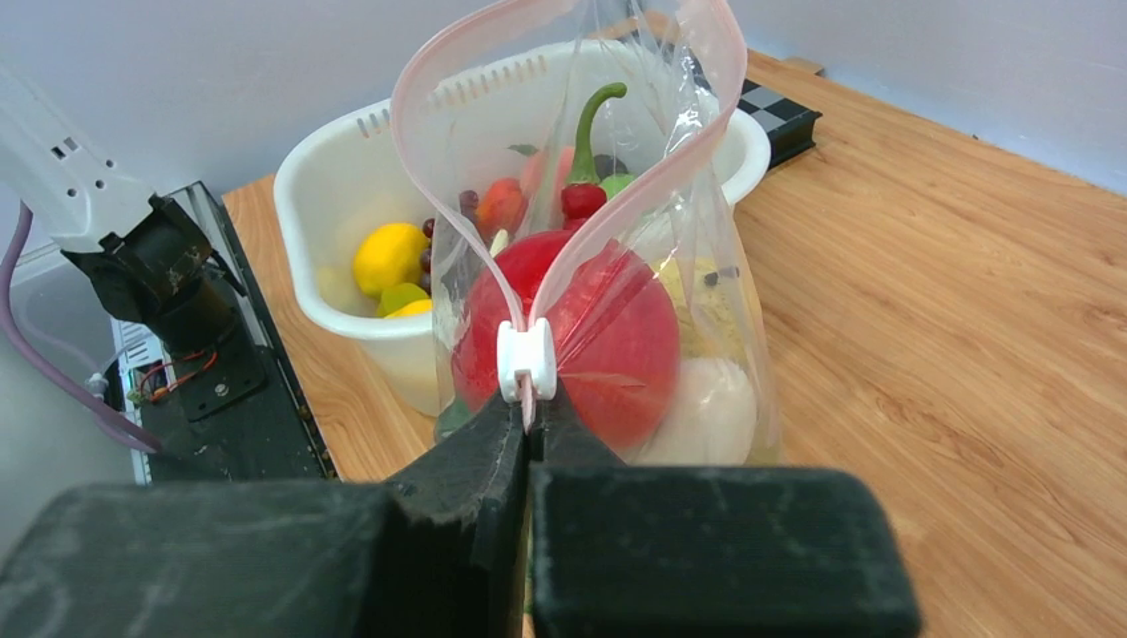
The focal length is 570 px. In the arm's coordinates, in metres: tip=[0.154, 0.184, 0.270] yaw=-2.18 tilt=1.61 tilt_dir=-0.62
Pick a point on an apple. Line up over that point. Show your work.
Apple: at (612, 318)
Going straight down, the gripper lands at: (600, 635)
Gap right in the picture ≈ 0.022 m
Gap up in the picture ≈ 0.016 m
Picture right, in the arm's axes = (cos(yaw), sin(yaw)) = (cos(-2.18), sin(-2.18)) = (-0.572, -0.820)
Picture up, in the arm's axes = (-sin(yaw), cos(yaw)) = (0.820, -0.572)
Move = gap right × picture right + gap up × picture up = 0.022 × (-0.572, -0.820) + 0.016 × (0.820, -0.572) = (0.001, -0.027) m
Target = tip + move = (0.154, 0.184) + (0.001, -0.027) = (0.155, 0.157) m
Distance to move = √(0.001² + (-0.027)²) = 0.027 m
Already lined up (within 0.02 m)? 0.027 ≥ 0.02, so no
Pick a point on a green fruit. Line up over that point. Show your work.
Green fruit: at (400, 295)
Going straight down, the gripper lands at: (600, 635)
Gap right in the picture ≈ -0.153 m
Gap up in the picture ≈ 0.251 m
Picture right, in the arm's axes = (cos(yaw), sin(yaw)) = (cos(-2.18), sin(-2.18)) = (-0.572, -0.820)
Picture up, in the arm's axes = (-sin(yaw), cos(yaw)) = (0.820, -0.572)
Move = gap right × picture right + gap up × picture up = -0.153 × (-0.572, -0.820) + 0.251 × (0.820, -0.572) = (0.293, -0.018) m
Target = tip + move = (0.154, 0.184) + (0.293, -0.018) = (0.447, 0.166) m
Distance to move = √(0.293² + (-0.018)²) = 0.294 m
Already lined up (within 0.02 m)? 0.294 ≥ 0.02, so no
